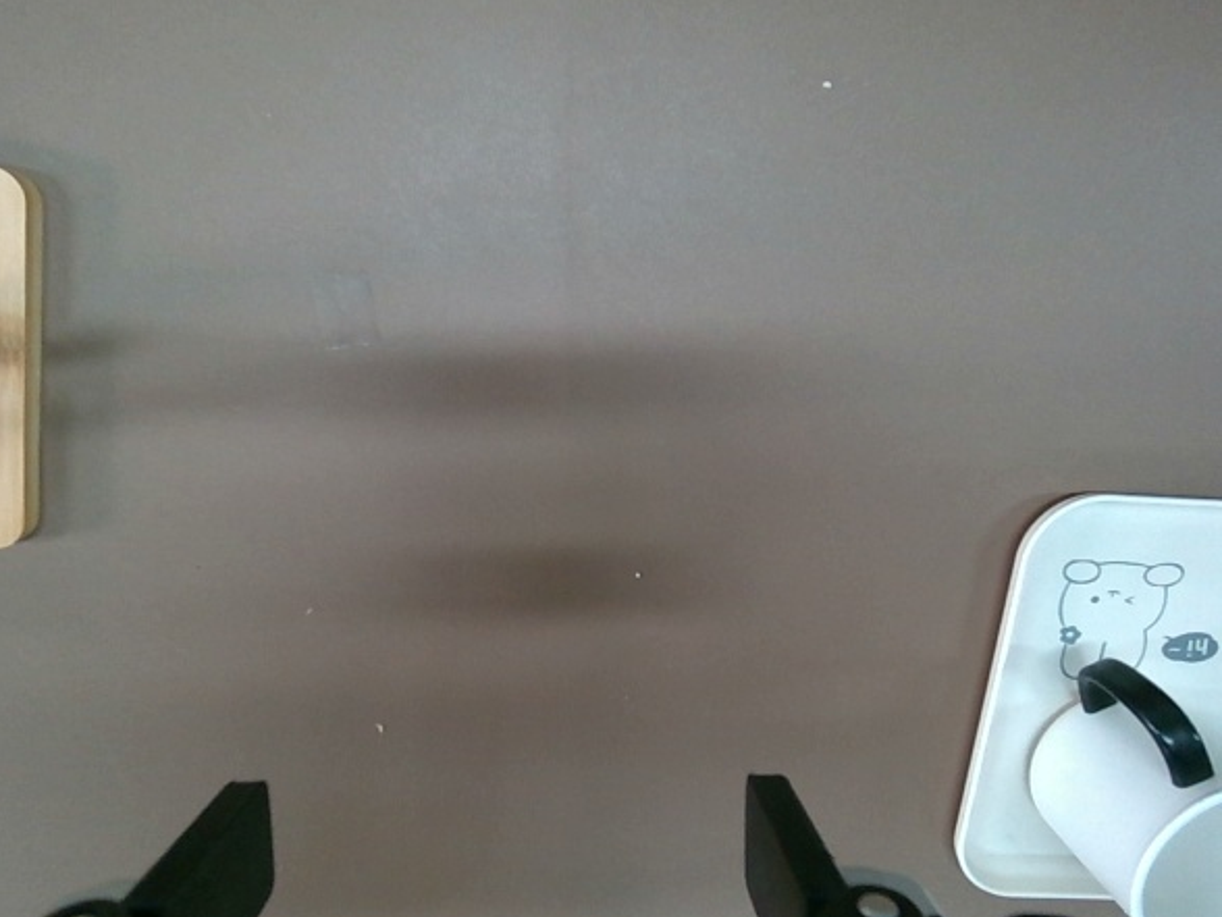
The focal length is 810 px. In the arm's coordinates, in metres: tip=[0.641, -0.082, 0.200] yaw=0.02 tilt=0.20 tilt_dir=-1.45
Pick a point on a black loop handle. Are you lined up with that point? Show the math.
Black loop handle: at (1108, 680)
Where the gripper would land: (531, 498)
Offset right in the image: about 0.254 m
Offset up in the image: about -0.079 m
Image right, in the arm's axes = (cos(yaw), sin(yaw)) = (cos(0.02), sin(0.02)) = (1.000, 0.020)
Image up, in the arm's axes = (-sin(yaw), cos(yaw)) = (-0.020, 1.000)
Move = offset right * image right + offset up * image up = 0.254 * (1.000, 0.020) + (-0.079) * (-0.020, 1.000) = (0.256, -0.074) m
Goal = tip + move = (0.641, -0.082) + (0.256, -0.074) = (0.897, -0.156) m
Length of the move = sqrt(0.256^2 + (-0.074)^2) = 0.266 m
Lined up (within 0.02 m)? 0.266 >= 0.02, so no
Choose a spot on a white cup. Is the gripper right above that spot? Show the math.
White cup: at (1123, 782)
Where the gripper would land: (531, 498)
Offset right in the image: about 0.259 m
Offset up in the image: about -0.121 m
Image right, in the arm's axes = (cos(yaw), sin(yaw)) = (cos(0.02), sin(0.02)) = (1.000, 0.020)
Image up, in the arm's axes = (-sin(yaw), cos(yaw)) = (-0.020, 1.000)
Move = offset right * image right + offset up * image up = 0.259 * (1.000, 0.020) + (-0.121) * (-0.020, 1.000) = (0.261, -0.116) m
Goal = tip + move = (0.641, -0.082) + (0.261, -0.116) = (0.902, -0.198) m
Length of the move = sqrt(0.261^2 + (-0.116)^2) = 0.286 m
Lined up (within 0.02 m)? 0.286 >= 0.02, so no
